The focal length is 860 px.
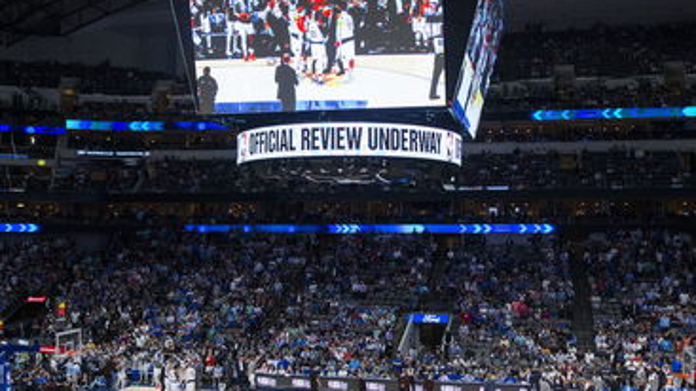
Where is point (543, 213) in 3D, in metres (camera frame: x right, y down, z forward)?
(10.83, 1.00, 47.21)

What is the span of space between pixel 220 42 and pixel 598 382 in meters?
18.1

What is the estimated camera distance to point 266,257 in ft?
155

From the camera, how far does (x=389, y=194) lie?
47.5m

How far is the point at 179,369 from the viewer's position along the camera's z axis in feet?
103

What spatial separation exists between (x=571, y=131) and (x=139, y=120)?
26279 mm

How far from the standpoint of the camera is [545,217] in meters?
45.6

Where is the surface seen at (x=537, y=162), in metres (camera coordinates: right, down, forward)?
(10.81, -1.89, 48.63)

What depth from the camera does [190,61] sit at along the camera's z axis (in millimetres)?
24283

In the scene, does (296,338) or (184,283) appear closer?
(296,338)

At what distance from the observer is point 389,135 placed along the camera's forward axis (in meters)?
23.0

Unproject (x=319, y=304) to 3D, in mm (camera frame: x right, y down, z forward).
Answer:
(-1366, 5263, 41277)

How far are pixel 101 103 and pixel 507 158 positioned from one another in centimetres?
2607

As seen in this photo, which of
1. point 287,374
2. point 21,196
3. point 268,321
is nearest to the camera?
point 287,374

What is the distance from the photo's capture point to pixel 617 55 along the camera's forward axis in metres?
52.5

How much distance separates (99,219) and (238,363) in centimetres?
2111

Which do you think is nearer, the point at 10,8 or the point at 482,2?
the point at 482,2

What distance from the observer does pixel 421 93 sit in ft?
73.8

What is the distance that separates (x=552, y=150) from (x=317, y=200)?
13952mm

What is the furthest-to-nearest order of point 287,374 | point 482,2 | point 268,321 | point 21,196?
point 21,196 > point 268,321 > point 287,374 > point 482,2

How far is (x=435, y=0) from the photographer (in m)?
22.1

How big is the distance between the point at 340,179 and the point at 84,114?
105 feet

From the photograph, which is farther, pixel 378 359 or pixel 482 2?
pixel 378 359
